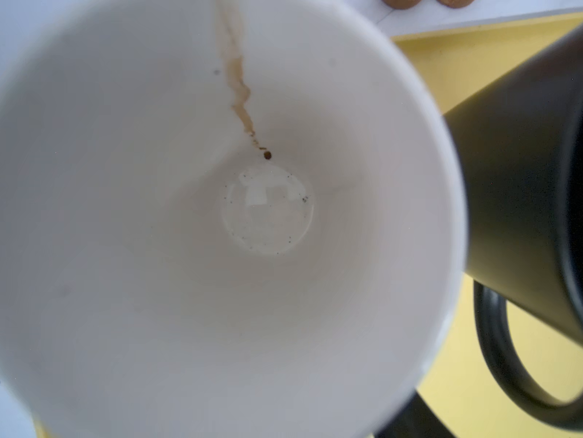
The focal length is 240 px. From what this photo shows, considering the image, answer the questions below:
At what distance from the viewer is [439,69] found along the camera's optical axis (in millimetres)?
137

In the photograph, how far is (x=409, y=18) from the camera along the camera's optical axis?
13.7 cm

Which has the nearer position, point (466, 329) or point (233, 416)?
point (233, 416)

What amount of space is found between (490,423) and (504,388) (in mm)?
103

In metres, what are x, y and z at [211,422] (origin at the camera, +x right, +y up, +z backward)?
(-0.018, -0.043, -0.057)

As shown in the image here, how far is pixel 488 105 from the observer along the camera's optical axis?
2.73 inches

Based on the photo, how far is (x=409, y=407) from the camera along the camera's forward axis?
0.060 m

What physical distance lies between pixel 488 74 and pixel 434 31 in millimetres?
43

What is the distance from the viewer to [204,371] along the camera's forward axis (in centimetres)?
6.8

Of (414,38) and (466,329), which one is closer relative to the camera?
(414,38)

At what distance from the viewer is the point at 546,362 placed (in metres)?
0.159

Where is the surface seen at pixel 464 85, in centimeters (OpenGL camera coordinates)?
(10.3, 7.4, -13.9)

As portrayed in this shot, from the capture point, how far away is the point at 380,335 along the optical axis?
0.186 ft

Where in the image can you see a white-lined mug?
[186, 227]

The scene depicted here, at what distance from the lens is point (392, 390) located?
0.048 metres

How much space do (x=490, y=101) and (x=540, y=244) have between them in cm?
4.3

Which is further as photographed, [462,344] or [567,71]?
[462,344]

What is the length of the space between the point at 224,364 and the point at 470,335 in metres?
0.164
